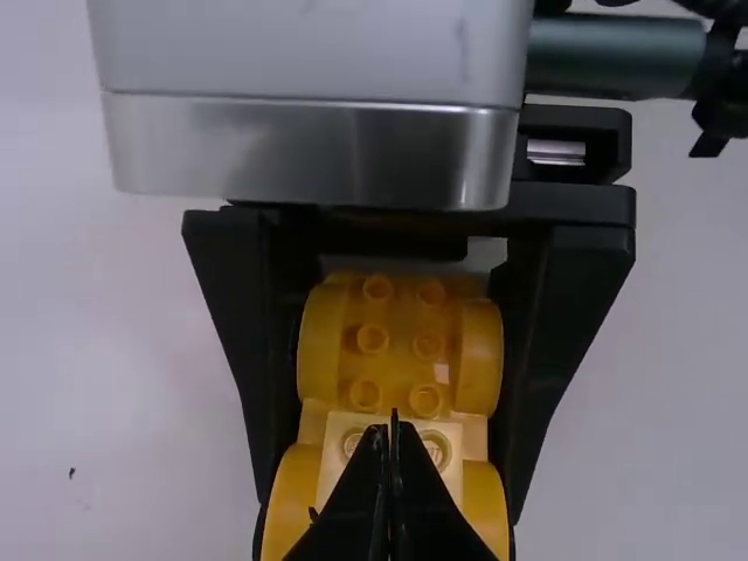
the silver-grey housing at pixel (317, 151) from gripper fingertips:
6.7 cm.
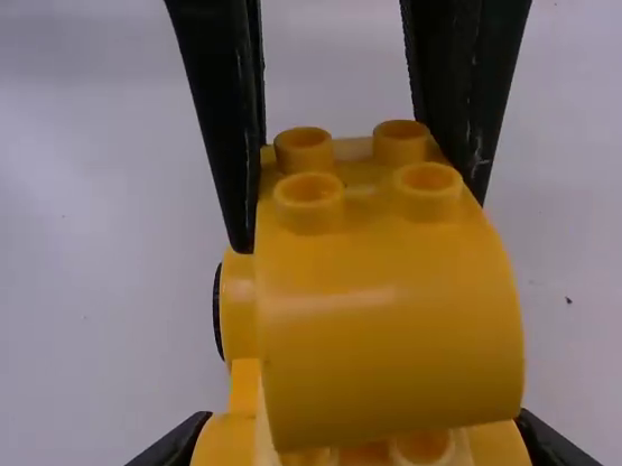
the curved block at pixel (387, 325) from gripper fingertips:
5.0 cm.
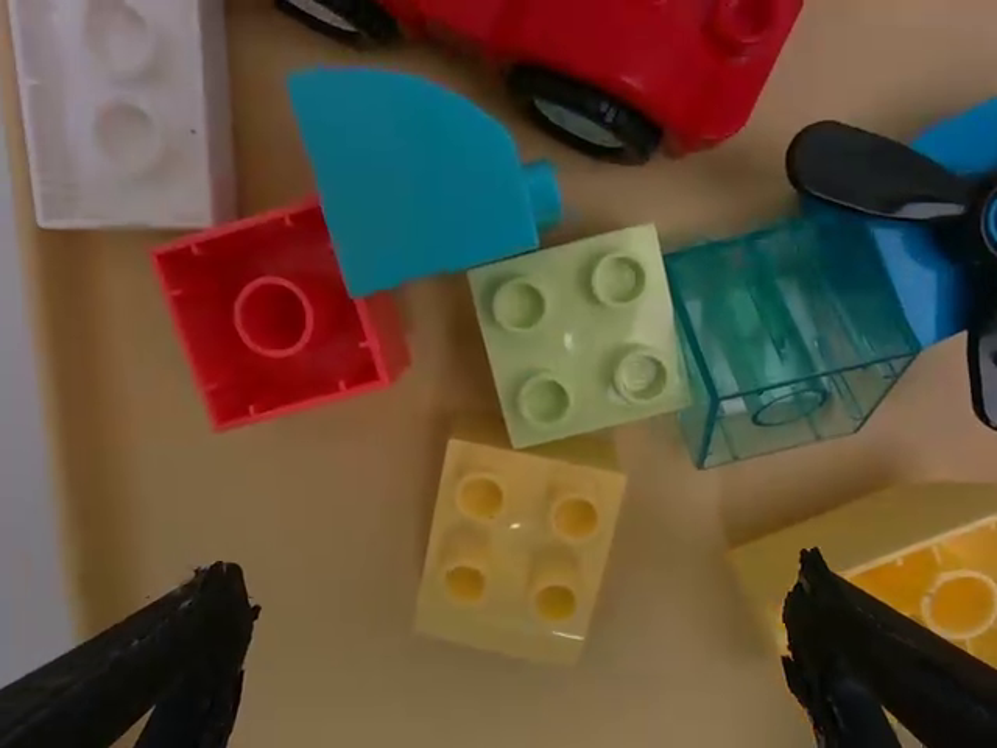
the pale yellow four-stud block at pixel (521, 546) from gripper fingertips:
1.5 cm.
